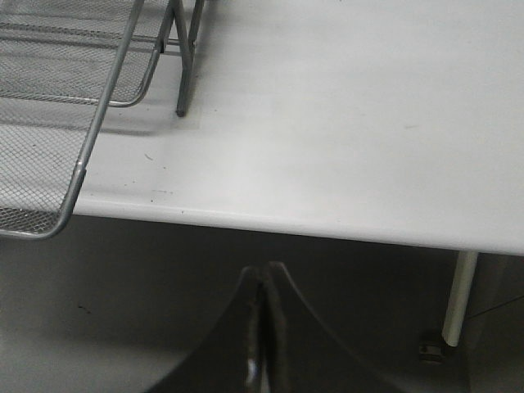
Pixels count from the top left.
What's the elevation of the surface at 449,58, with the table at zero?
approx. 0.0 cm
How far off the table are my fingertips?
approx. 22.6 cm
